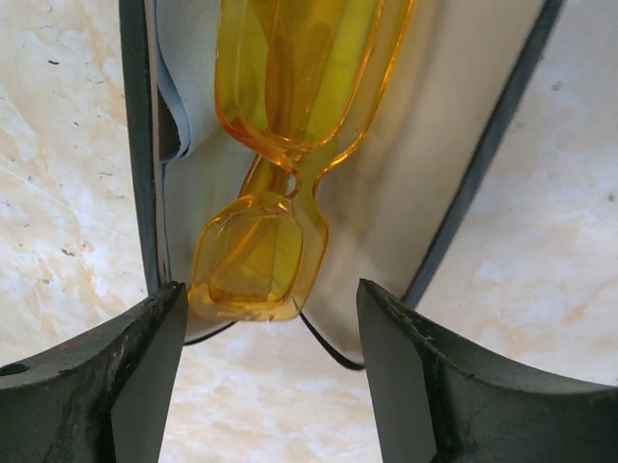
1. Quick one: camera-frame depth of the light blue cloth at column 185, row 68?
The light blue cloth at column 185, row 68 sits 4.4 inches from the camera.
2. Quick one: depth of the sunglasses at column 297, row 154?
The sunglasses at column 297, row 154 sits 5.6 inches from the camera.
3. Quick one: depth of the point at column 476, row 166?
The point at column 476, row 166 sits 6.2 inches from the camera.
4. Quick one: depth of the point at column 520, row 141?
The point at column 520, row 141 sits 6.0 inches from the camera.
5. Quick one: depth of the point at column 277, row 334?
The point at column 277, row 334 sits 9.0 inches from the camera.
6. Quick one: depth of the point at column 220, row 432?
The point at column 220, row 432 sits 11.9 inches from the camera.
